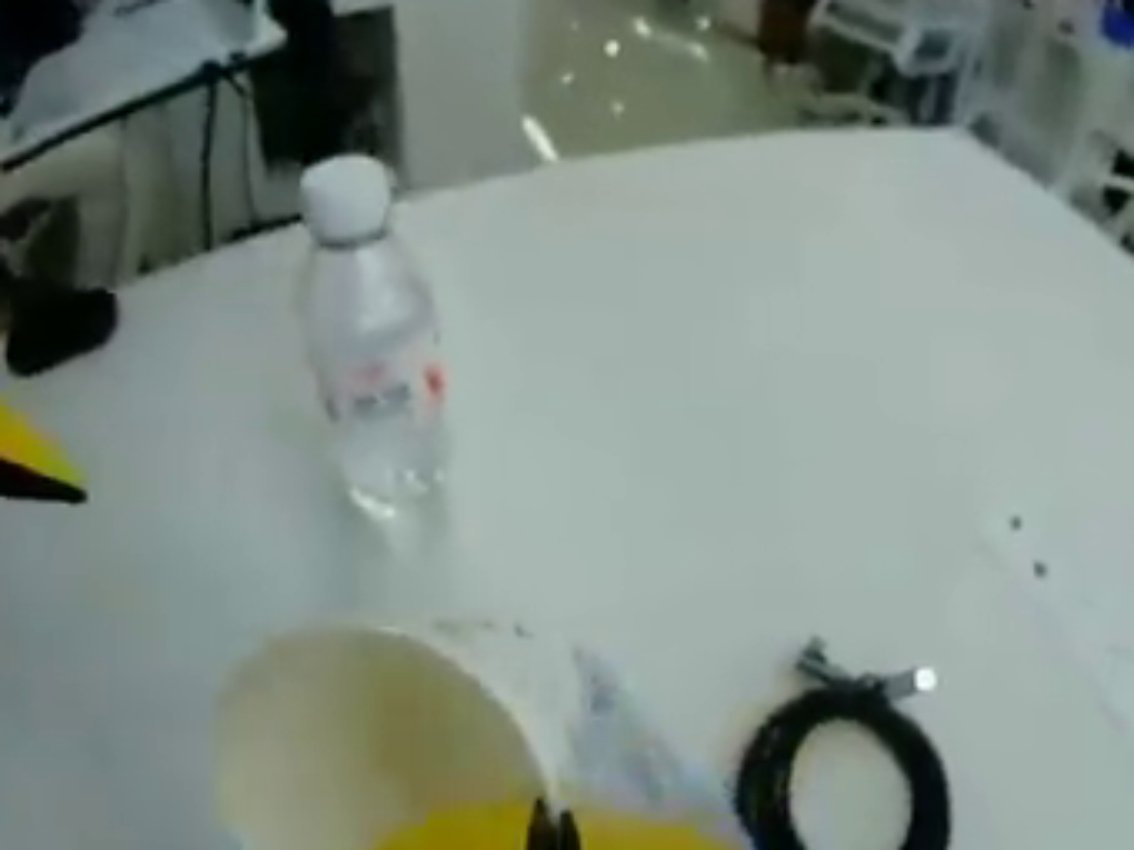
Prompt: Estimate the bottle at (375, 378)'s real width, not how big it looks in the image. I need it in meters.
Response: ~0.054 meters.

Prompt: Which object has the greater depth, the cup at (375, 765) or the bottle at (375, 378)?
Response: The bottle.

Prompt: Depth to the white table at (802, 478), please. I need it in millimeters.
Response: ~380 millimeters.

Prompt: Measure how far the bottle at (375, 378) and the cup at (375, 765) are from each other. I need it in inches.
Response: ~7.1 inches.

